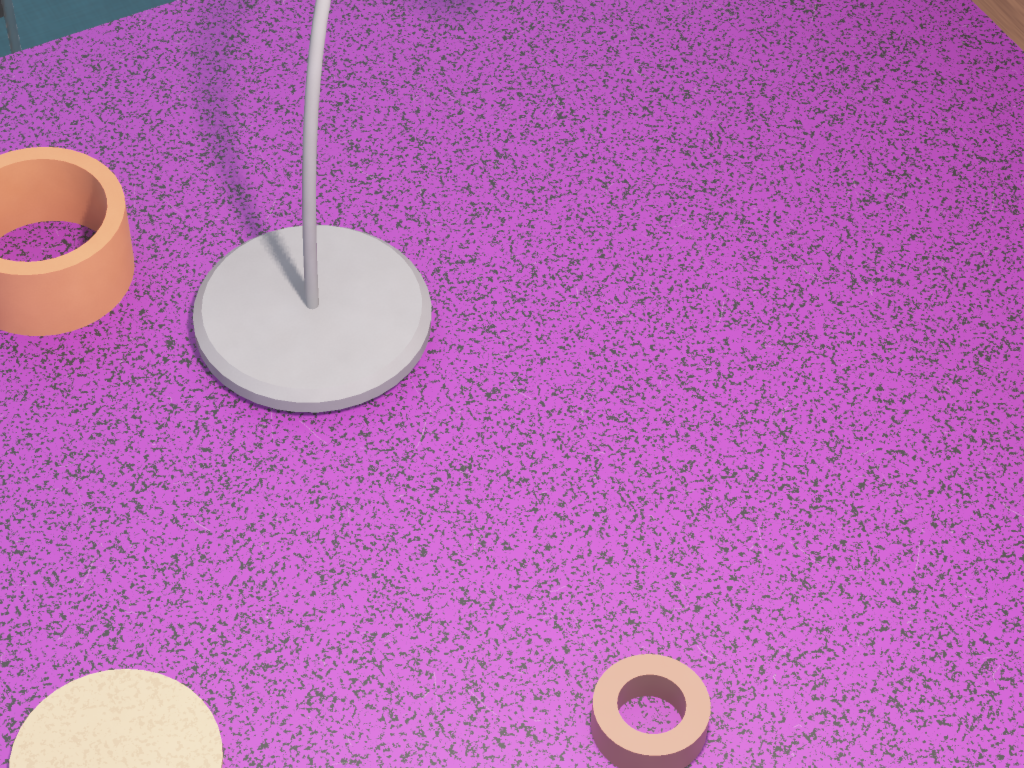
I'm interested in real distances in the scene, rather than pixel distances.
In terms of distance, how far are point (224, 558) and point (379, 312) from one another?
165 millimetres

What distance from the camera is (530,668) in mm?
1059

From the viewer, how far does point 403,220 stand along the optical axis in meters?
1.246

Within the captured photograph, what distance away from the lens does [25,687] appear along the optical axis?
1.045 meters

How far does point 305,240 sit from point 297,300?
0.170 ft

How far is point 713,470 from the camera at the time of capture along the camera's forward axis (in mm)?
1138

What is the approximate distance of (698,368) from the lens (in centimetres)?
118.1

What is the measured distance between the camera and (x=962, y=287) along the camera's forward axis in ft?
4.015

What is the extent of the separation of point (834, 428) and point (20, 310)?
43.1 cm

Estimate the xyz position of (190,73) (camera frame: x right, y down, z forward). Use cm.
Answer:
(-19.1, -18.4, 131.8)

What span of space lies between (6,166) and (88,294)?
0.089 meters

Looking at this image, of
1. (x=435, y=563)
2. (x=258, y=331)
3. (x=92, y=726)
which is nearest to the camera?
(x=92, y=726)

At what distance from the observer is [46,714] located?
1.031 metres

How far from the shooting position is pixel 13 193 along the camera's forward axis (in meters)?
1.215

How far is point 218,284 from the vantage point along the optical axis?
3.894 ft

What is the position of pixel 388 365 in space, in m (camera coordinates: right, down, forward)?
(-0.064, -0.010, 1.154)

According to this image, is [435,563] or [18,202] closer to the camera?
[435,563]

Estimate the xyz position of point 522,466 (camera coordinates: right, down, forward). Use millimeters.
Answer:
(5, 42, 1136)

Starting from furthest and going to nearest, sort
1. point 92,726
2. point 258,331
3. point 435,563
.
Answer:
point 258,331 > point 435,563 > point 92,726

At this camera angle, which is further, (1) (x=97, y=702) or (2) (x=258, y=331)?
(2) (x=258, y=331)

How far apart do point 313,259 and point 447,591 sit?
19.1 cm

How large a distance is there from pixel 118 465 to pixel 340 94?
0.969ft
